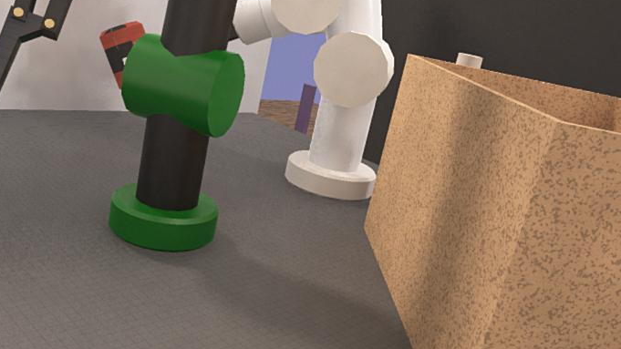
distance camera pixel column 514, row 78
Answer in m.
0.723 metres
i need the depth for pixel column 580, row 329
Answer in m.
0.392 metres
Tell me how far into the scene pixel column 419, row 298 sits, measured from the camera. Answer in m.
0.520 metres
When you look at this picture and think about how far things are from the camera, which would you say is nearer, pixel column 146, row 116 or pixel column 133, row 18?
pixel column 146, row 116
From the camera, how far is pixel column 417, row 97? Answer in m.
0.641 metres
